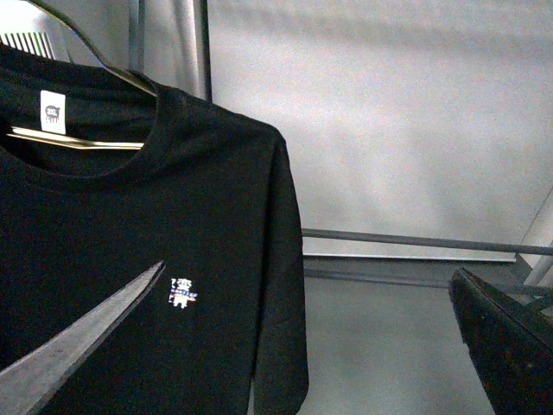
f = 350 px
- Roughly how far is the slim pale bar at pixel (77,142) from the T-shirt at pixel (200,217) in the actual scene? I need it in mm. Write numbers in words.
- one hundred twenty millimetres
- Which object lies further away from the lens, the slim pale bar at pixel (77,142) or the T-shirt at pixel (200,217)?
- the T-shirt
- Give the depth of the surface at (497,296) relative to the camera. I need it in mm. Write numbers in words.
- eighty-four millimetres
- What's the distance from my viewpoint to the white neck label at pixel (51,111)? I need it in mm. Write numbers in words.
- two hundred seventy-four millimetres
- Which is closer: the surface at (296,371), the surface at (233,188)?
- the surface at (233,188)
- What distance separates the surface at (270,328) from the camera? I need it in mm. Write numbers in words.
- three hundred seventy-seven millimetres
